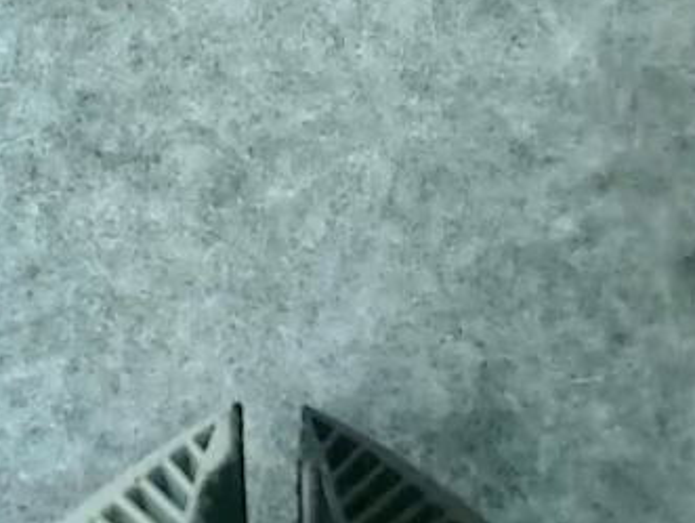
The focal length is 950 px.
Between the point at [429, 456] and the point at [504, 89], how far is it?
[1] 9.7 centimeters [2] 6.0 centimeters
[2]
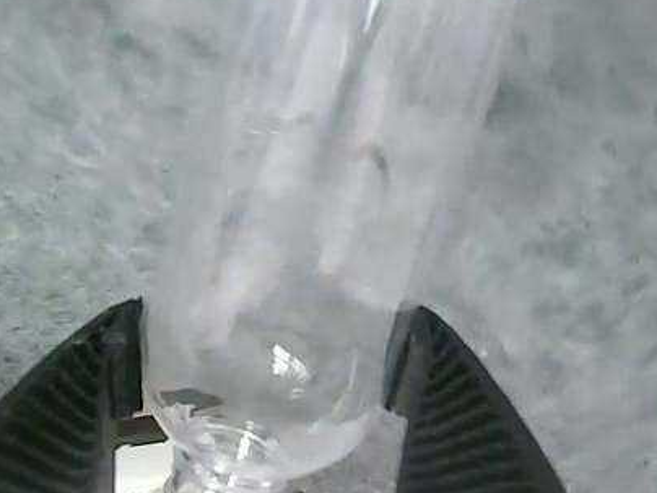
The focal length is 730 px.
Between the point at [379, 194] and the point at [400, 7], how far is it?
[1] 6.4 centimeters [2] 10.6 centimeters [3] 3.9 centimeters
[3]
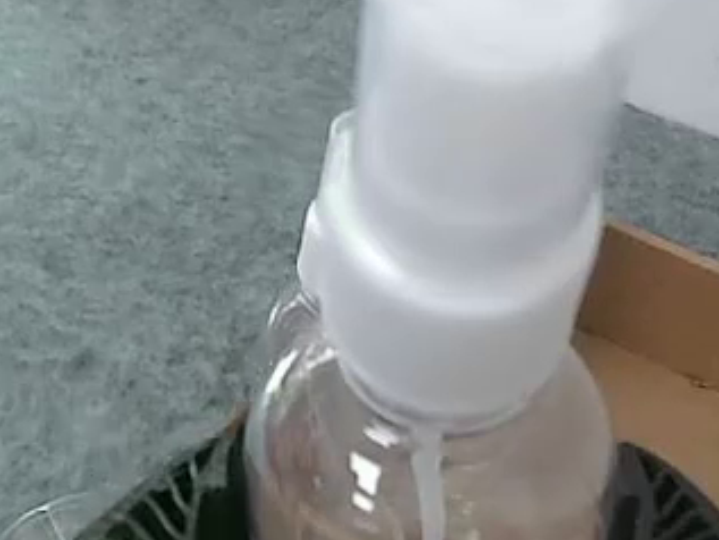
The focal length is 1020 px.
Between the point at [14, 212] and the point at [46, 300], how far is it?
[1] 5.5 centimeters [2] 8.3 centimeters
[1]
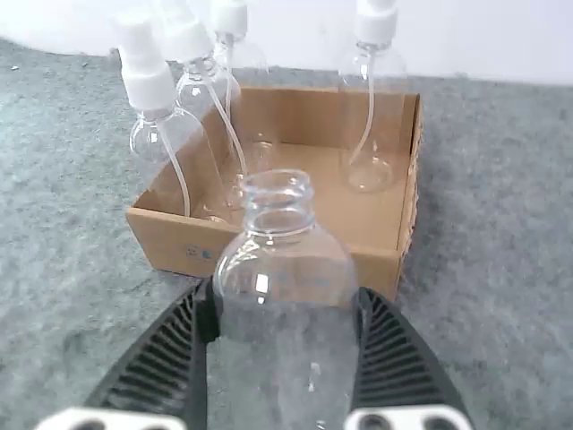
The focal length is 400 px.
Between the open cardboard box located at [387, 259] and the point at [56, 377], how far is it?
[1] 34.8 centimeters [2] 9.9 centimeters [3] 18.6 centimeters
[3]
